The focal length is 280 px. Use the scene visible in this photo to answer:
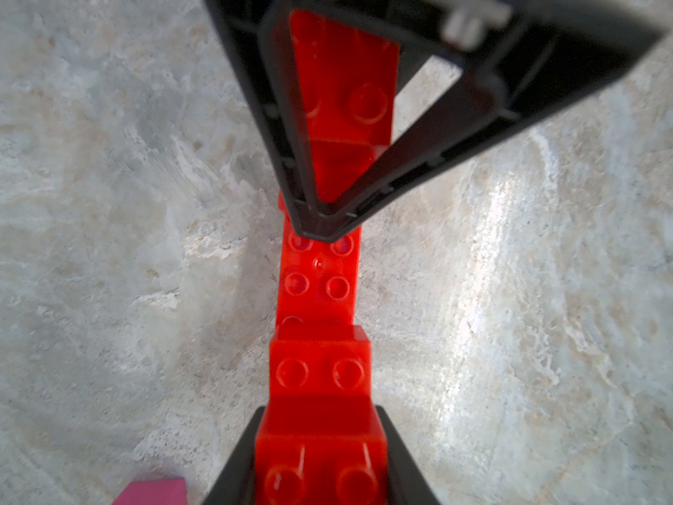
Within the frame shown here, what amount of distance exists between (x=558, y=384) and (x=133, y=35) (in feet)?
0.94

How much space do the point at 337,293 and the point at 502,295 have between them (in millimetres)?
99

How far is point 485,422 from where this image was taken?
156 millimetres

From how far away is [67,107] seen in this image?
0.474 feet

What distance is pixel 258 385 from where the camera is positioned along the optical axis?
15.0cm

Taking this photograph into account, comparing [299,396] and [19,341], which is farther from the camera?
[19,341]

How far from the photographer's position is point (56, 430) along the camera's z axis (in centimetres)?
14.5

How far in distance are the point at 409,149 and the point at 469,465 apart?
0.551 ft

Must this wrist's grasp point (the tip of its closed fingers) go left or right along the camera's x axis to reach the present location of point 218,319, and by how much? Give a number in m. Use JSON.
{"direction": "left", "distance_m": 0.059}

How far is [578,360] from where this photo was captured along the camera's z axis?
15.8cm

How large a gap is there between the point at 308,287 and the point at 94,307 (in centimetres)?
12.6

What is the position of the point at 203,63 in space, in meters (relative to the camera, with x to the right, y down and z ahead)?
(-0.071, -0.094, 0.148)

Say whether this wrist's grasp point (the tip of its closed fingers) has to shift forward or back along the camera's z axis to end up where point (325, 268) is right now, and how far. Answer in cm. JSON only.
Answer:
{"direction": "forward", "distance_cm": 1.8}

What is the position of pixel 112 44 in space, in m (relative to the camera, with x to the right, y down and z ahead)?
(-0.120, -0.104, 0.145)

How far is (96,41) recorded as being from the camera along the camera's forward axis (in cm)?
14.5

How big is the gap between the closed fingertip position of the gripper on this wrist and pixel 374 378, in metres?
0.07

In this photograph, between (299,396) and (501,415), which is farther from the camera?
(501,415)

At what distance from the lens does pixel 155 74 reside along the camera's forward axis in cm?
14.6

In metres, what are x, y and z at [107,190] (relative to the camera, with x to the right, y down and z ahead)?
(-0.124, -0.032, 0.146)

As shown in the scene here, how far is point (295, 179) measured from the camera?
0.07m

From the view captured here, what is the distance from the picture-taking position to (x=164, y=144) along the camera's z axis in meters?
0.15

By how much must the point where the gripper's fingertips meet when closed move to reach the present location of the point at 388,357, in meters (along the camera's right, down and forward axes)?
(0.033, 0.001, 0.059)

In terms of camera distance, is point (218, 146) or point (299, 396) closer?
point (299, 396)

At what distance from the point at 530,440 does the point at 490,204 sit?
0.397ft

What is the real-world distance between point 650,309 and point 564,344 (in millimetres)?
48
